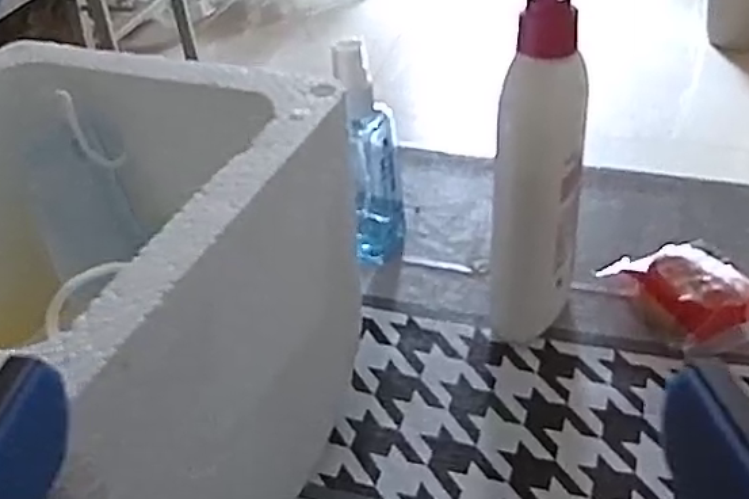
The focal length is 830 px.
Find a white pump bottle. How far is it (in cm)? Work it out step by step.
Position in the image: (539, 152)
Edge pixels: (496, 139), (584, 140)
Size in pixels = sqrt((584 - 496)**2 + (140 - 139)**2) = 88 px
Physical size ~ 3.9 cm
Depth = focal length * physical size / size in pixels = 830 * 3.9 / 88 = 36.8 cm
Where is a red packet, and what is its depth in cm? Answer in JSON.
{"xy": [695, 289], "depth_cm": 38.9}
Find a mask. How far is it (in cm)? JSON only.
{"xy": [86, 193], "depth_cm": 33.6}
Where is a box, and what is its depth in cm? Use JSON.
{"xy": [214, 343], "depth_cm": 23.2}
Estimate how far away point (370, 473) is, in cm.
33.9
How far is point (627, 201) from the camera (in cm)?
49.9
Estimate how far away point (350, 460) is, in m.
0.345
